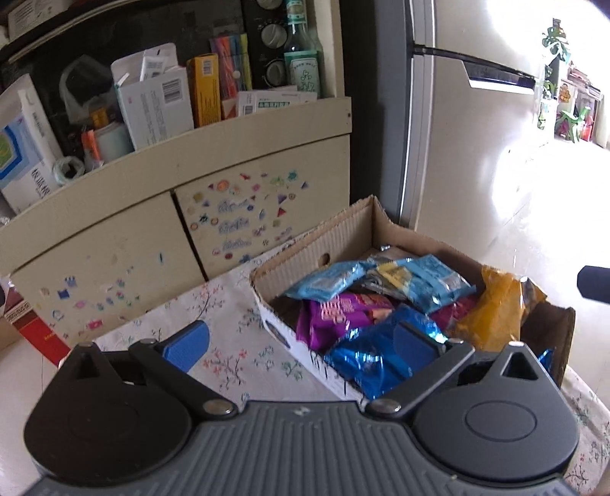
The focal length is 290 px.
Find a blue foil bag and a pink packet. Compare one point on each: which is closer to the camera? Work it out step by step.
Blue foil bag: pixel (323, 285), depth ≈ 27.6 cm
Pink packet: pixel (323, 324), depth ≈ 22.4 cm
Depths: 22.4 < 27.6
Answer: pink packet
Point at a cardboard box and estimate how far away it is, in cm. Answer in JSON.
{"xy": [363, 226], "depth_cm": 36.2}
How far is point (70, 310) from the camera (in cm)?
29.7
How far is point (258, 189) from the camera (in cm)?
37.2
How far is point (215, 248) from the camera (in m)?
0.386
